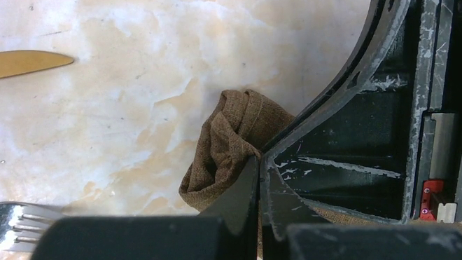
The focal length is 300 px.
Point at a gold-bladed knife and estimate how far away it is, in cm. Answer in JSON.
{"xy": [8, 66], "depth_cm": 14.9}
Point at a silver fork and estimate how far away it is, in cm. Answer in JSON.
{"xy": [1, 223], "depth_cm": 14.8}
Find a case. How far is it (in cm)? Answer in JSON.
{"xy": [228, 139], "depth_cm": 15.6}
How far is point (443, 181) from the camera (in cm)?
12.4
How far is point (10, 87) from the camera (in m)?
0.152
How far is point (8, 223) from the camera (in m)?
0.149
